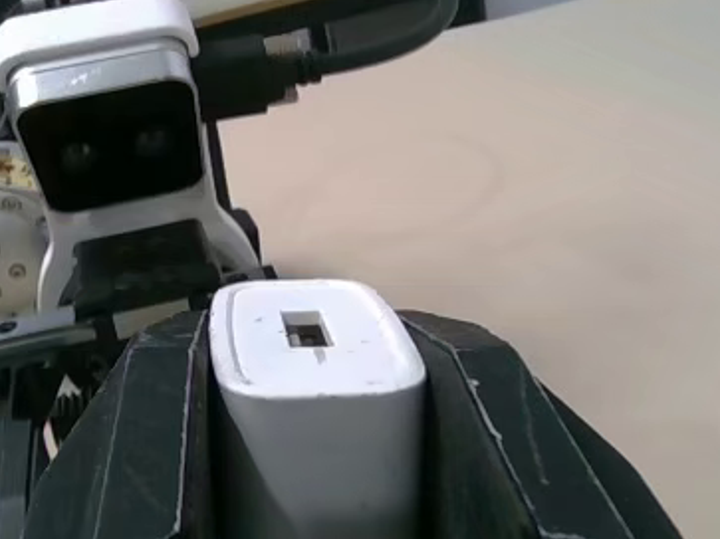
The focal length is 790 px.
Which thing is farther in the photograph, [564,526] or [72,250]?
[72,250]

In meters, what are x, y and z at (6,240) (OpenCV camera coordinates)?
(-0.122, -0.010, 0.256)

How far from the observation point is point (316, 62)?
0.193 metres

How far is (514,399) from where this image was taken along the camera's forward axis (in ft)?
0.241

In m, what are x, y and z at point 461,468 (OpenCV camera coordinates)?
(0.009, 0.018, 0.072)

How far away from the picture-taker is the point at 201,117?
187 millimetres

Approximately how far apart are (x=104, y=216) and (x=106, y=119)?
3.2cm

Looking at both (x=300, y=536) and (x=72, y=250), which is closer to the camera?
(x=300, y=536)

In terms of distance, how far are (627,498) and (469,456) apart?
1.3cm

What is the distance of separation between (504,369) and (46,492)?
0.141 feet

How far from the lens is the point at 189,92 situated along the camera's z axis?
0.164 metres

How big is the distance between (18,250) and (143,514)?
0.743ft

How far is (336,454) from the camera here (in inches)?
2.99

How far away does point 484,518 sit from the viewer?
0.220 ft

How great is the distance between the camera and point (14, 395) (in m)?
0.165

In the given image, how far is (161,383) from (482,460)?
0.096ft

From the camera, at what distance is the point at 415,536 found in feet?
0.271

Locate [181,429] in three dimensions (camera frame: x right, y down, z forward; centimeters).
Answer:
(-1.5, 1.4, 6.5)

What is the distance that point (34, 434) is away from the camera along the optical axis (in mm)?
164
